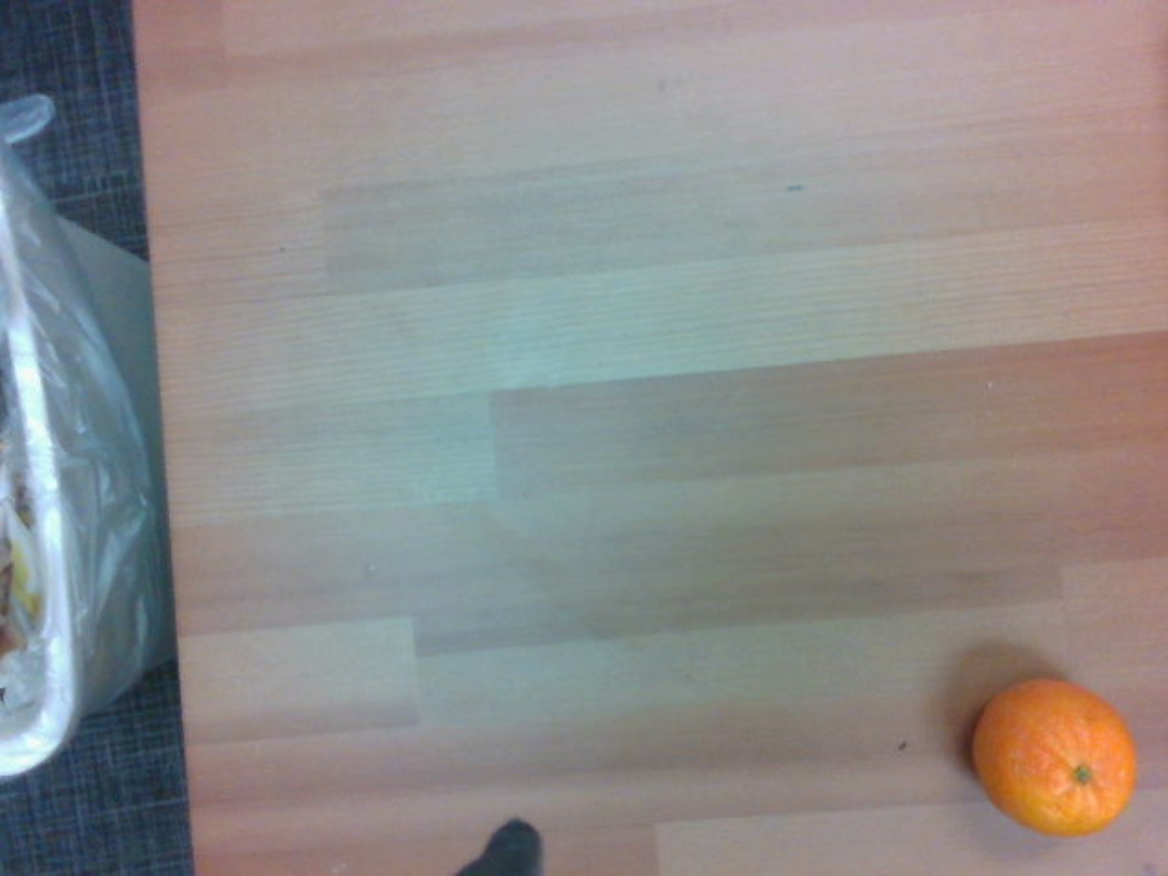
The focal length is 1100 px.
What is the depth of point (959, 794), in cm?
41.1
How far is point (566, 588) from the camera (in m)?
0.42
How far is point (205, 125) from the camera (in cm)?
42.5
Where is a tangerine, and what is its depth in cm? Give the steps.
Position in the image: (1053, 756)
Endpoints: (1022, 823), (1088, 691)
Apparent span = √((1088 − 1022)² + (823 − 691)²) = 148 px
Real span ≈ 5.1 cm
Depth = focal length × real span ÷ apparent span = 1100 × 5.1 ÷ 148 = 37.9 cm
